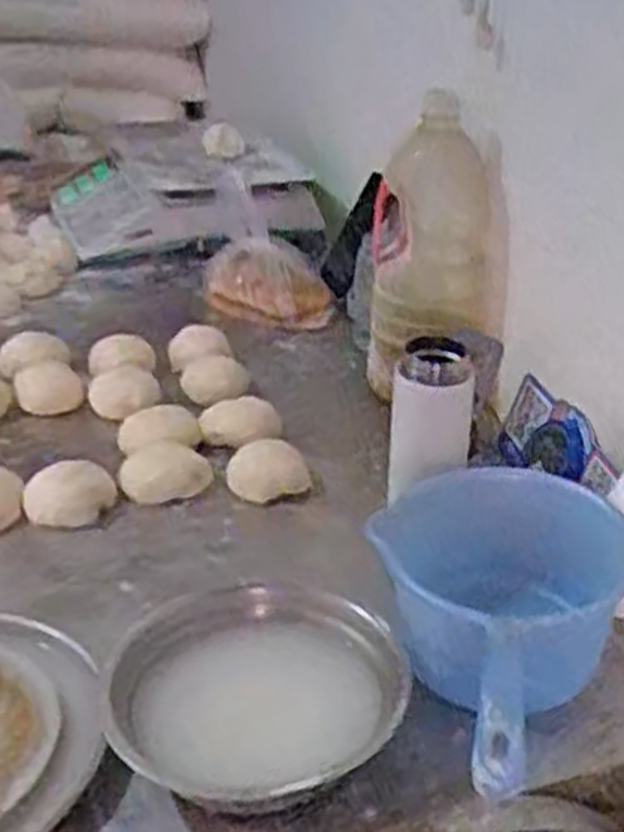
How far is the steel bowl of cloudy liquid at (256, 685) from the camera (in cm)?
69.4
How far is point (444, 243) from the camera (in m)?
1.092
